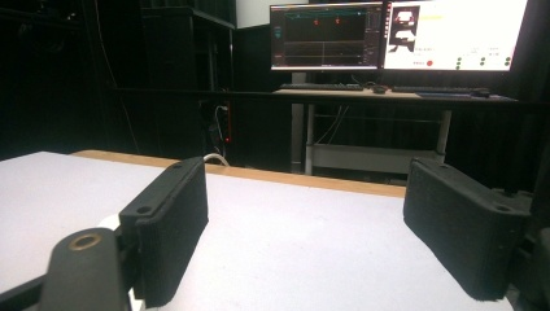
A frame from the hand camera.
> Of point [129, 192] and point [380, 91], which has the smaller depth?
Point [129, 192]
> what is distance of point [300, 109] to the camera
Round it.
2.1 m
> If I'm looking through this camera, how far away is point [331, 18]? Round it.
1.6 m
